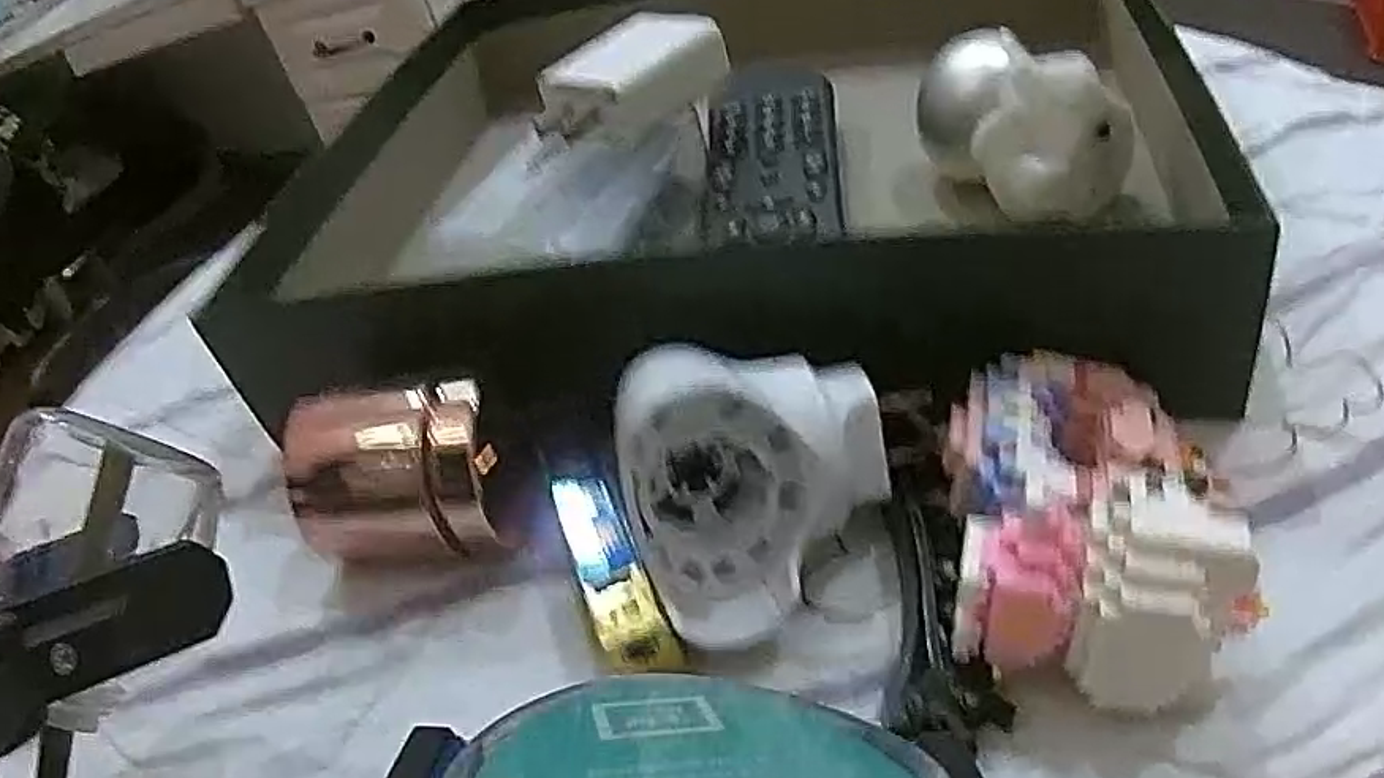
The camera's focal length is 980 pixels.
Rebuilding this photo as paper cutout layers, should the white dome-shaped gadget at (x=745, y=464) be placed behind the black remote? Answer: no
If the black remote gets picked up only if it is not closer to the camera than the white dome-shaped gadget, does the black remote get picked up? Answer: yes
